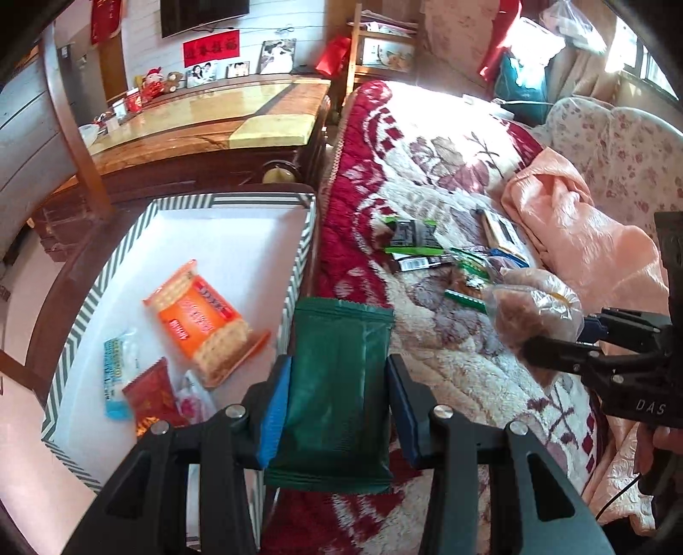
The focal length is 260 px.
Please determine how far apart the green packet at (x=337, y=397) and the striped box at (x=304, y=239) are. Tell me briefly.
15.8 cm or so.

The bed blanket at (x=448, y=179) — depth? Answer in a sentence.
That's 43.1 cm.

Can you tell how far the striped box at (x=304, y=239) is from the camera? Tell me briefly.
23.1 cm.

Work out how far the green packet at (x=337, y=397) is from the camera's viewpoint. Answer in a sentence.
The camera is 10.6 cm from the green packet at (x=337, y=397).

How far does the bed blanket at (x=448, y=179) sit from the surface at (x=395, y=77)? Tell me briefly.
About 107.9 cm.

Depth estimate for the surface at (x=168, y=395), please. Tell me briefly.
Around 14.2 cm.

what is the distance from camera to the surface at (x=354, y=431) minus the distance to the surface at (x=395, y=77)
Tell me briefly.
Close to -89.9 cm.

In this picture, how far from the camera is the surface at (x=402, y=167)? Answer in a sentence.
The depth is 42.8 cm.

